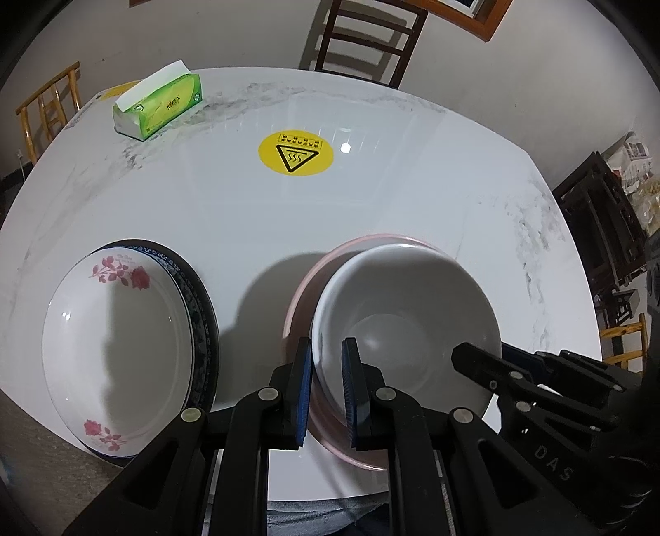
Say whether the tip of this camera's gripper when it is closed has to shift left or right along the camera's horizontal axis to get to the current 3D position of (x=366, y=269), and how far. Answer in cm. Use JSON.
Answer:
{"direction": "right", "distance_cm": 2.2}

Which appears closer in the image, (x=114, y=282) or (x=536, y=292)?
(x=114, y=282)

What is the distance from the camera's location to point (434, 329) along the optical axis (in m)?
0.168

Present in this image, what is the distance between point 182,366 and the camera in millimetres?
146

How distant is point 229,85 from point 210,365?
1.597ft

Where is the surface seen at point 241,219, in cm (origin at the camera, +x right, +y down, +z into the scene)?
(-8.9, -6.2, 24.3)

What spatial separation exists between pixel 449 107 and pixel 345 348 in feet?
4.627

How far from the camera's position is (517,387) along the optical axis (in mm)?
81

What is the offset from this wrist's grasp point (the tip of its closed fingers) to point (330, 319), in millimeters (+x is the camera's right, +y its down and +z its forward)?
(1, -13, 7)

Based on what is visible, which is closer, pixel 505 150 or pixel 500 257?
pixel 500 257

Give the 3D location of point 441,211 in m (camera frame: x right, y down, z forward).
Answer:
(0.152, -0.092, 0.309)

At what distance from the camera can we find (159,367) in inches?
6.43

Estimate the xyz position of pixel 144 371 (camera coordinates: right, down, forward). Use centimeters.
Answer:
(-15.1, 7.5, 15.8)

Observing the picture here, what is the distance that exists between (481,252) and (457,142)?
272 millimetres

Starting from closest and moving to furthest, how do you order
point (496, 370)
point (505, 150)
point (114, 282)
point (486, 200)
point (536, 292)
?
point (496, 370)
point (114, 282)
point (536, 292)
point (486, 200)
point (505, 150)

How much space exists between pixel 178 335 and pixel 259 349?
68 mm

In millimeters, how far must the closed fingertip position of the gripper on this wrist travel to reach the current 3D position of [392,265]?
63

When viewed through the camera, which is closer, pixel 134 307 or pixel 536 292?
pixel 134 307

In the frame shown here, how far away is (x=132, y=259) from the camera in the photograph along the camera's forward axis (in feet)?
0.548

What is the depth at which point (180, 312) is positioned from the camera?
0.524 ft

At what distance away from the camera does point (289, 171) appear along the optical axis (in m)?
0.281

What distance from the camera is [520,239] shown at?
33.8 cm

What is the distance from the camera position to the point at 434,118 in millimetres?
436

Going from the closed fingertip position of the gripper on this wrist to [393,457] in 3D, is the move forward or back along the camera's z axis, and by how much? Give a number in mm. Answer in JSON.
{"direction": "back", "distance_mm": 76}

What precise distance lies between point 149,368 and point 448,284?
236 mm

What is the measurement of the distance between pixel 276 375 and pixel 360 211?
22.3 centimetres

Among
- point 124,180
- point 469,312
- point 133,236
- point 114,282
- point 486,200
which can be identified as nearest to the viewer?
point 469,312
